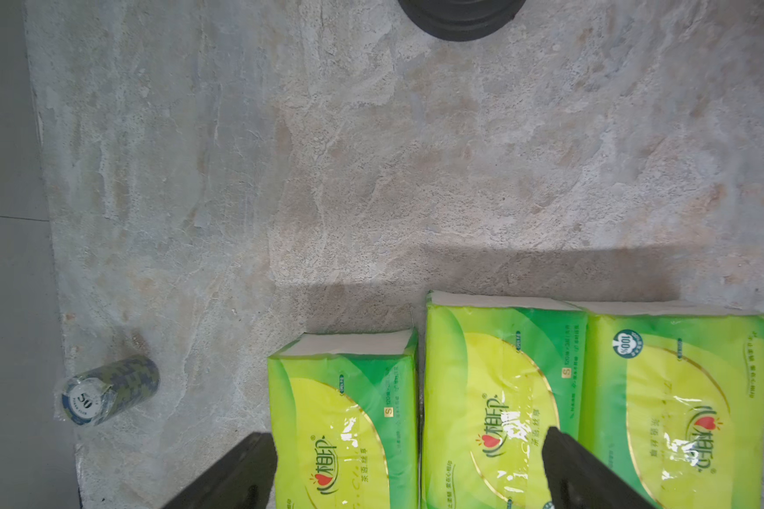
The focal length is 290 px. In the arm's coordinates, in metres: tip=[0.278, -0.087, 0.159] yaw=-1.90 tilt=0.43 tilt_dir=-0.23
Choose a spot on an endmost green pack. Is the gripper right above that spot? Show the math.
Endmost green pack: pixel (502, 346)
Where the gripper would land: (417, 352)
Gap right in the image ≈ 0.051 m
Gap up in the image ≈ 0.008 m
Image right, in the arm's axes = (cos(yaw), sin(yaw)) = (cos(-1.90), sin(-1.90)) = (-0.323, -0.946)
Image up, in the arm's axes = (-sin(yaw), cos(yaw)) = (0.946, -0.323)
Move = gap right · image right + gap up · image up = 0.051 · (-0.323, -0.946) + 0.008 · (0.946, -0.323) = (-0.009, -0.051) m
Target = tip + move = (0.278, -0.087) + (-0.009, -0.051) = (0.269, -0.138) m
Length of the move = √((-0.009)² + (-0.051)²) = 0.052 m
Lined up (within 0.02 m)? 0.052 ≥ 0.02, so no
